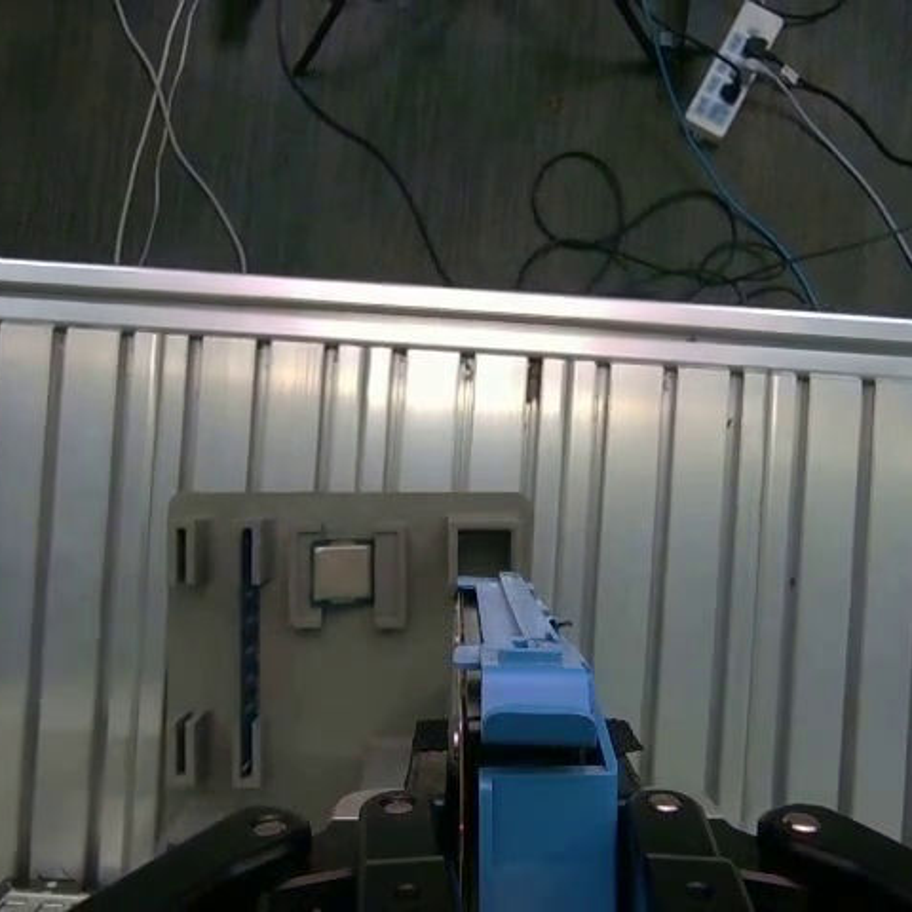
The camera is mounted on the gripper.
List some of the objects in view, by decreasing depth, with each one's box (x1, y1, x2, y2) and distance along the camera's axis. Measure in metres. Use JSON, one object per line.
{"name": "black cable", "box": [515, 150, 785, 304], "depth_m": 1.297}
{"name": "white power strip", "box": [686, 2, 783, 142], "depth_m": 1.281}
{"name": "gray plastic board", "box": [162, 492, 532, 842], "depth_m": 0.431}

